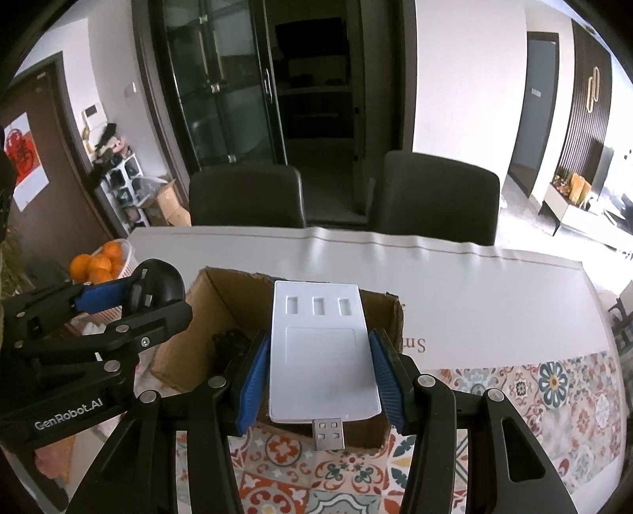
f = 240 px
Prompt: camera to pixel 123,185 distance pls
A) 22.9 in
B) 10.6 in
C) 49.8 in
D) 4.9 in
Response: C

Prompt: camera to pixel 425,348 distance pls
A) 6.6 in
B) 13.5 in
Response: B

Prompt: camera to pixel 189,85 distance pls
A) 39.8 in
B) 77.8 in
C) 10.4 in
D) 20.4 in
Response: A

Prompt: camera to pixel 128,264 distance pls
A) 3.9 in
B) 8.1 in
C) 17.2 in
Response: C

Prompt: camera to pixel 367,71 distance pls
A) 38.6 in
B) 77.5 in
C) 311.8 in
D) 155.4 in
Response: A

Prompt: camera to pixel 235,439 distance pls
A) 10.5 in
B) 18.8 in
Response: A

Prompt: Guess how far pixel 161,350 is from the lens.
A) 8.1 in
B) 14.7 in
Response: A

